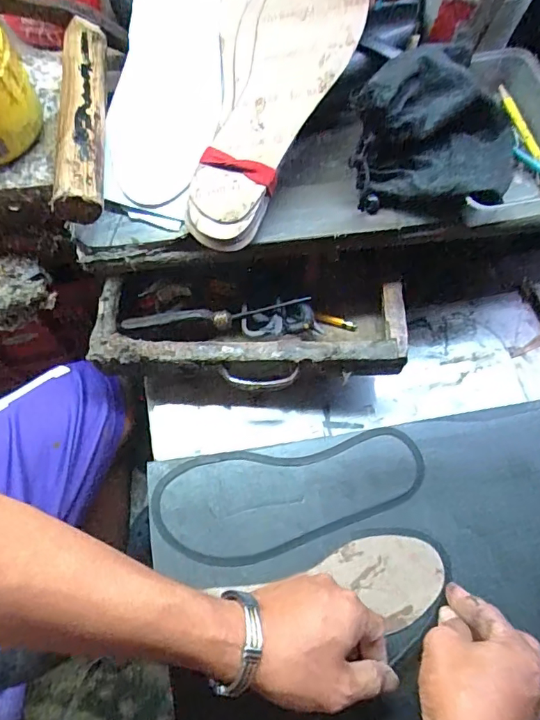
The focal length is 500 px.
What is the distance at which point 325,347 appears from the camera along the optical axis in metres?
0.457

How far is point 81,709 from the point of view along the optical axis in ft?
2.598

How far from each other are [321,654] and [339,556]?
124 millimetres

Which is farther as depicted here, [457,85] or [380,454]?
[380,454]

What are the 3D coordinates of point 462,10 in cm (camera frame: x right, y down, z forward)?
(16.7, -30.3, 43.0)

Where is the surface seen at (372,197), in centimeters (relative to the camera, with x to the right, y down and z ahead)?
(8.8, -14.0, 42.5)

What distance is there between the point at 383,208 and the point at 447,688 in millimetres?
360

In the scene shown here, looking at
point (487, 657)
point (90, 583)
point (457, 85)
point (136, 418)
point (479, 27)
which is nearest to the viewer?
point (90, 583)

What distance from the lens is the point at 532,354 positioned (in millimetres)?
562

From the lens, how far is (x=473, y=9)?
1.388 ft

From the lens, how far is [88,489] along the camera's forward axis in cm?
50.0

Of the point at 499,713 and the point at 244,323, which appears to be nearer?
the point at 499,713

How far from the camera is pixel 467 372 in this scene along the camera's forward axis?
0.546 meters

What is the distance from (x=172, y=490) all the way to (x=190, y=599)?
0.161 metres

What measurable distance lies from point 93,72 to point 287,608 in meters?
0.441

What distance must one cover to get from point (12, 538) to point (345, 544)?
0.921 feet

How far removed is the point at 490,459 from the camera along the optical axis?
483 millimetres

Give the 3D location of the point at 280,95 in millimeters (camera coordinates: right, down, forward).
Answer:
(9, -210, 394)

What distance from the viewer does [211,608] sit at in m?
0.310

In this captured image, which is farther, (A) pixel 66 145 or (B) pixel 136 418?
(B) pixel 136 418

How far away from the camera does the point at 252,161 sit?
388 millimetres

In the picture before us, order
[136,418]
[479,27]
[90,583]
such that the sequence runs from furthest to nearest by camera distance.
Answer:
[136,418] > [479,27] > [90,583]

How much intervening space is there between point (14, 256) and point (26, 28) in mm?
212
